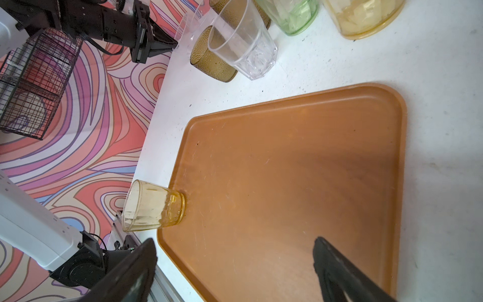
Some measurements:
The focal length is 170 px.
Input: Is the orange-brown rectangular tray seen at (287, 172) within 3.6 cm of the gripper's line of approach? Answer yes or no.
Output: no
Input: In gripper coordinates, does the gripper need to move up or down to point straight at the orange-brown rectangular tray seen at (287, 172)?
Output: down
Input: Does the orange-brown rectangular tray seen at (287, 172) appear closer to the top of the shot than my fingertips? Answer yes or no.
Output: yes
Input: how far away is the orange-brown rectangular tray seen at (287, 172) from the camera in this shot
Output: 20.6 cm
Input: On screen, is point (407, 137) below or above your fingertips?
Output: above
